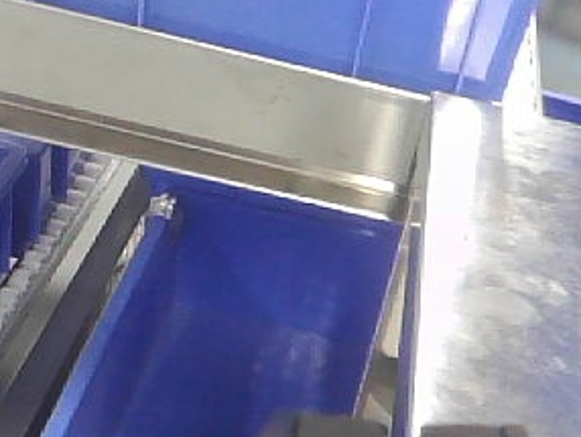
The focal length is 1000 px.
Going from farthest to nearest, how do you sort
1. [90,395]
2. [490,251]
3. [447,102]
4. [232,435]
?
[232,435]
[90,395]
[447,102]
[490,251]

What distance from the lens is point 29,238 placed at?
121.0 centimetres

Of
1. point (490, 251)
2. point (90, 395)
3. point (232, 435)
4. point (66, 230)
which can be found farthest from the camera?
point (66, 230)

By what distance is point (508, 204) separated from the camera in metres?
0.477

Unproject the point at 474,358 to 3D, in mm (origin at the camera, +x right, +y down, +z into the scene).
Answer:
(67, 51, 359)

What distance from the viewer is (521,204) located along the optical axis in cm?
48.0

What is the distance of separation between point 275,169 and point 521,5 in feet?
0.584

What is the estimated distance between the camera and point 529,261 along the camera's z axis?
0.431 metres

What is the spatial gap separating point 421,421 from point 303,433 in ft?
0.734

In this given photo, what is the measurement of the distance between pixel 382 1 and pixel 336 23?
0.102 ft

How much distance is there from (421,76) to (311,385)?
0.560 m

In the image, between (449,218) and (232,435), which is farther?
(232,435)

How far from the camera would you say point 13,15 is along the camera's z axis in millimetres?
609

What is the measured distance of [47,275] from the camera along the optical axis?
46.96 inches

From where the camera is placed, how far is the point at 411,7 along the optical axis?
583mm

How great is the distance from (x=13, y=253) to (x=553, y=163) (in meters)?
0.793

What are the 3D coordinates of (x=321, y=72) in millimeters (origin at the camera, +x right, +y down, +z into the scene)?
(19, -86, 598)

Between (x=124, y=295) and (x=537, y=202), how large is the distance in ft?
1.825

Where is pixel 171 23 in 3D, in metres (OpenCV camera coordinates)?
(-0.069, -0.115, 0.609)

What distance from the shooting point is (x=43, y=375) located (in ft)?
3.483

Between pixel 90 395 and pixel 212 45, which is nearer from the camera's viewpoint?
pixel 212 45

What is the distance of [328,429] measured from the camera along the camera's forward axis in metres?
0.114

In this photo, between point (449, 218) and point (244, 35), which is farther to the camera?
point (244, 35)
